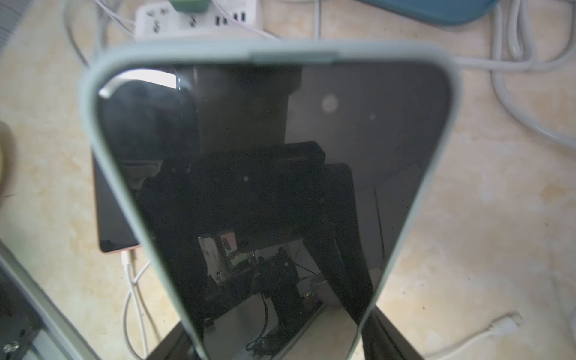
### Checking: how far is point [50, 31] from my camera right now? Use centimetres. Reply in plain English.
Point [50, 31] sits about 33.0cm away.

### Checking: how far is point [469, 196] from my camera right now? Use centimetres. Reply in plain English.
Point [469, 196] sits about 19.3cm away.

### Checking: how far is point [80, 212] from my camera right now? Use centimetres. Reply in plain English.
Point [80, 212] sits about 28.1cm away.

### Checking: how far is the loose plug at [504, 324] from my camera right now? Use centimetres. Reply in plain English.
The loose plug at [504, 324] sits about 17.8cm away.

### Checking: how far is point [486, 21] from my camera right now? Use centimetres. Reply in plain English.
Point [486, 21] sits about 20.1cm away.

